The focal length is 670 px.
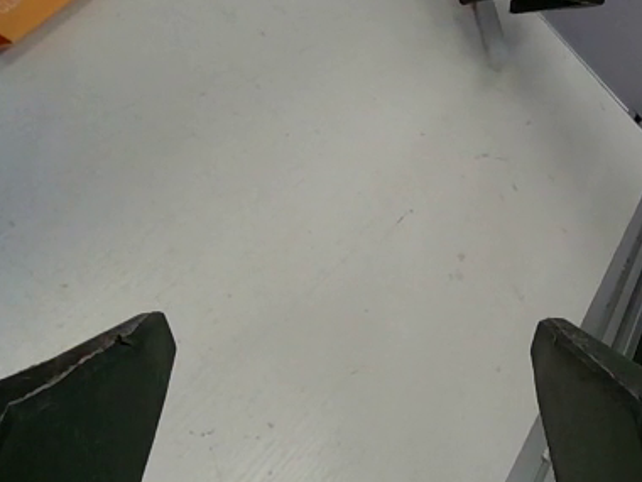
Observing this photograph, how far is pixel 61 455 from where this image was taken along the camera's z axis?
10.5 centimetres

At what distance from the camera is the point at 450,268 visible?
1.472 ft

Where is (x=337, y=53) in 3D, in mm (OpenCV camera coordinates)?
(12, -137, 490)

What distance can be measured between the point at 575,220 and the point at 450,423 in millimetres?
239

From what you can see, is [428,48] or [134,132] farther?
[428,48]

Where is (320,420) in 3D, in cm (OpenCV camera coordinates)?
(0.0, 9.6, 35.4)

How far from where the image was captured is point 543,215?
20.62 inches

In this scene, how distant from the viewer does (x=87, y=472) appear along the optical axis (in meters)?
0.112

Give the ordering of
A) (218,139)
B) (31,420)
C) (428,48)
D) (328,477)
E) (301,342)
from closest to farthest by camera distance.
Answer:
1. (31,420)
2. (328,477)
3. (301,342)
4. (218,139)
5. (428,48)

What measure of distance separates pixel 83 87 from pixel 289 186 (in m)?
0.128

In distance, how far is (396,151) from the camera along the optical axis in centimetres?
47.4

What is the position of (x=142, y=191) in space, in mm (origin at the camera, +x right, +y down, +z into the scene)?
(-95, -26, 365)

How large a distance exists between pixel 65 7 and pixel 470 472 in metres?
0.359

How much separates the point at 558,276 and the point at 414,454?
20.5cm

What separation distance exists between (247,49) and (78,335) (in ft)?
0.739

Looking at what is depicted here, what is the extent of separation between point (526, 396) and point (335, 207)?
0.584 ft

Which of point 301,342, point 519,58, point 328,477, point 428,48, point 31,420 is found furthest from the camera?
point 519,58

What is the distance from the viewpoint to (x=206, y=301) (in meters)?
0.355

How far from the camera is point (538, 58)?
24.71 inches

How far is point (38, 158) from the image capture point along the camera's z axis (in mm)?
346

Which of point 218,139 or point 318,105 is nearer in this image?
point 218,139

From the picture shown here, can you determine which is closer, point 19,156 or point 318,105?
point 19,156

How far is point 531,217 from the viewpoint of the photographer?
1.690 ft
